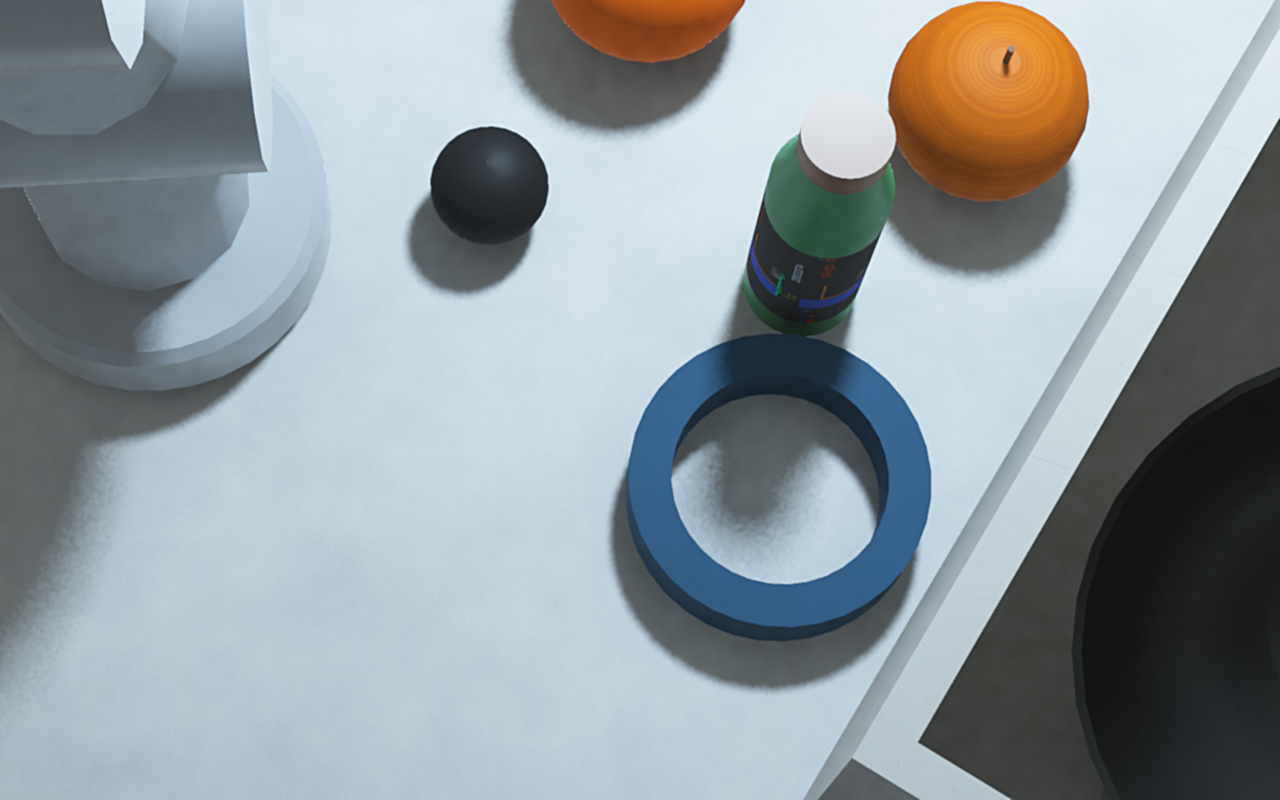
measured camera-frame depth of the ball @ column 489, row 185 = 86 centimetres.
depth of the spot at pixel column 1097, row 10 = 93 centimetres.
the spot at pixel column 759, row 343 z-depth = 86 centimetres.
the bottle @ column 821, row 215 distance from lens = 79 centimetres.
